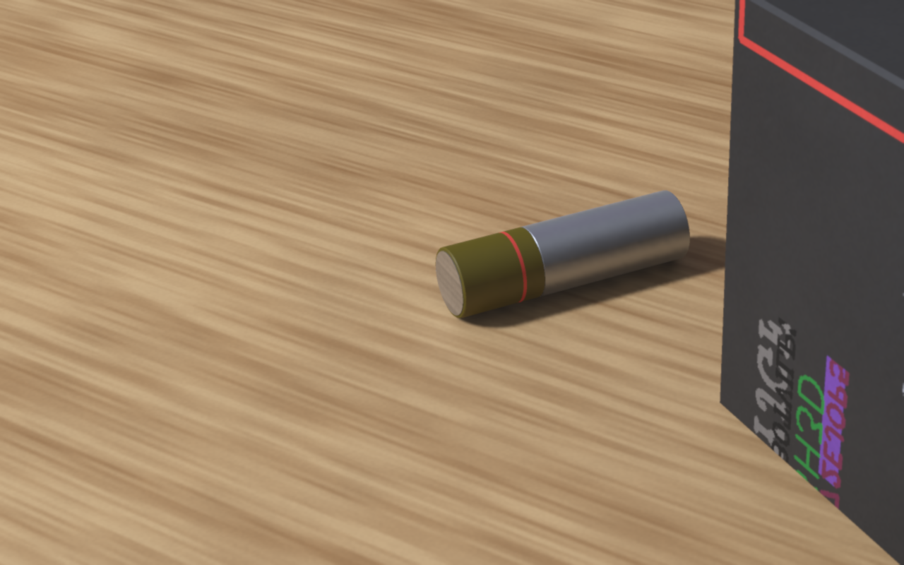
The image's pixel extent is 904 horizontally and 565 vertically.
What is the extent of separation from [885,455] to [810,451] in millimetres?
22

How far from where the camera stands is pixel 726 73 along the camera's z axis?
1.510 feet

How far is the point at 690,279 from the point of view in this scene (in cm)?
37.6

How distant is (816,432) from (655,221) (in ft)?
0.248

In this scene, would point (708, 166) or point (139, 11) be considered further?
point (139, 11)

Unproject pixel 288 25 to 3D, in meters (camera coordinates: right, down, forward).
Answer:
(-0.043, -0.068, 0.498)

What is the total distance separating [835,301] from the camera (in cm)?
29.4

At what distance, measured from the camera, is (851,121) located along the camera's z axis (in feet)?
0.910

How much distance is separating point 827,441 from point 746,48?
6.5 cm

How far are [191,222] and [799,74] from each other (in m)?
0.163

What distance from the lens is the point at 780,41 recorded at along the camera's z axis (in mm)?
289

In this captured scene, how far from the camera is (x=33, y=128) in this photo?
1.475 ft

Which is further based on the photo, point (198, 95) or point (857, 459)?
point (198, 95)

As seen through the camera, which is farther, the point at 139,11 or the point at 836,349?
the point at 139,11

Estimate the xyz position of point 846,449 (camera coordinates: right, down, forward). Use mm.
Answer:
(63, 27, 302)

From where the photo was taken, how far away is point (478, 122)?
1.452 ft

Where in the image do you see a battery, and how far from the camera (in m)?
(561, 253), 0.365 m

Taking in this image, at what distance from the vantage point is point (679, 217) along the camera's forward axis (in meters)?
0.374
